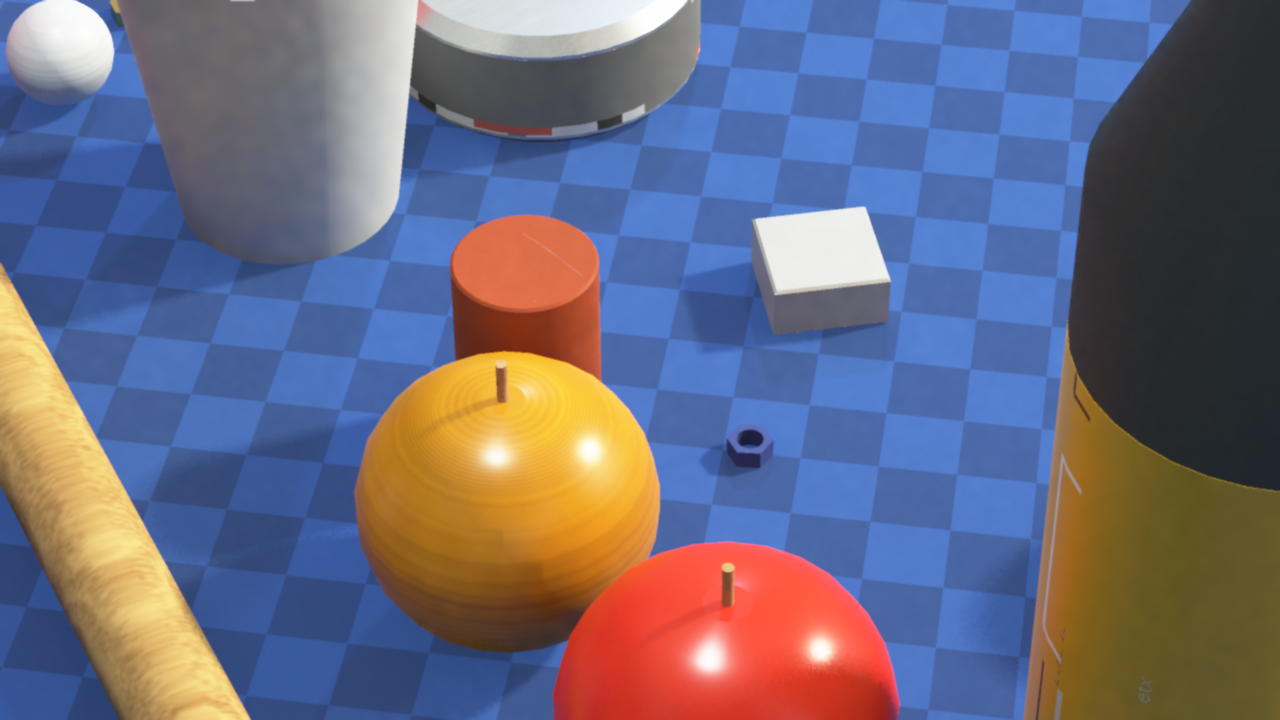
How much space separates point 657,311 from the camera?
2.665ft

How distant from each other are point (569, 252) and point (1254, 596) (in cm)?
22.6

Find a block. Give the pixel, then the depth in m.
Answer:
(820, 270), 0.801 m

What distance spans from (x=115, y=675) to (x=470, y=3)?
0.232 meters

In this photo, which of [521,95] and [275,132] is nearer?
[275,132]

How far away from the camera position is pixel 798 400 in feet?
2.585

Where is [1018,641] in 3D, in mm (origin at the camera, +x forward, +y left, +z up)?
(729, -85, -63)

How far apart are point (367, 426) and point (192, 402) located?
0.044 meters

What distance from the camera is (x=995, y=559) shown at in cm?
74.8

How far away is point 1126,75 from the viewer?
0.882m

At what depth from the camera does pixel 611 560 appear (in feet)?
2.289

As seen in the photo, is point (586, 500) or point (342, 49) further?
point (342, 49)

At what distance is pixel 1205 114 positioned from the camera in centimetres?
52.6

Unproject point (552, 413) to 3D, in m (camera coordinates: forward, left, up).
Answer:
(0.697, 0.019, -0.011)

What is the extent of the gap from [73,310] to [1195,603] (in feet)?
1.127

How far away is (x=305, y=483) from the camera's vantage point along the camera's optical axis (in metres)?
0.768

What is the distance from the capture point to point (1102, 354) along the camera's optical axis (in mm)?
559

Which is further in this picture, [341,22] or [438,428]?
[341,22]
